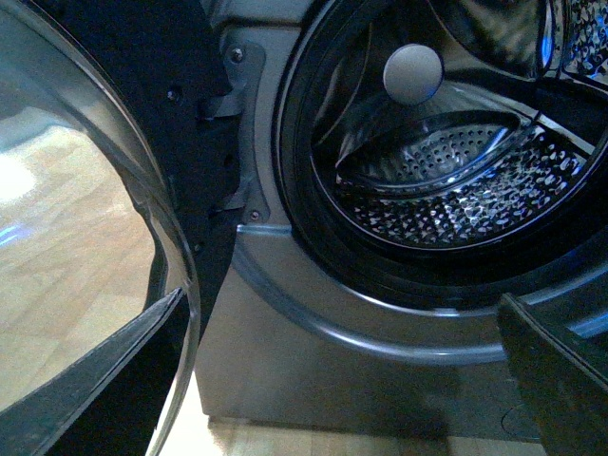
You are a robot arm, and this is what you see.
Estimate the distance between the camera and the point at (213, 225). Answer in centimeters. 32.4 cm
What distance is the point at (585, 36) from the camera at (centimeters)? 58.8 cm
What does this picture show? A front-loading washing machine with its round door swung open, showing the perforated metal drum inside, with dark gripper fingers at the lower edges.
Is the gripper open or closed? It is open.
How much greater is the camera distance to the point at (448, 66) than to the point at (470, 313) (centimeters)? 25.7 cm
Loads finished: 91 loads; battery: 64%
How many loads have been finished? 91 loads
